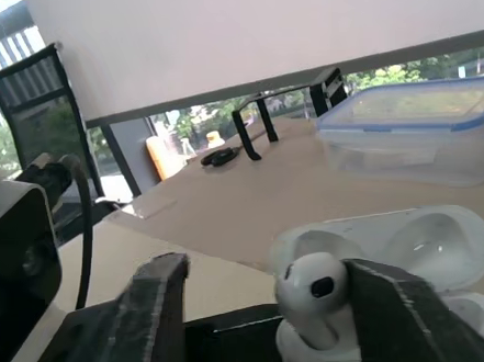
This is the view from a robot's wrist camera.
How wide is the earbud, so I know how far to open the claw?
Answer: 0.6 in.
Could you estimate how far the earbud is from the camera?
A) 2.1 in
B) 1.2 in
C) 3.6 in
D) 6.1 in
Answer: C
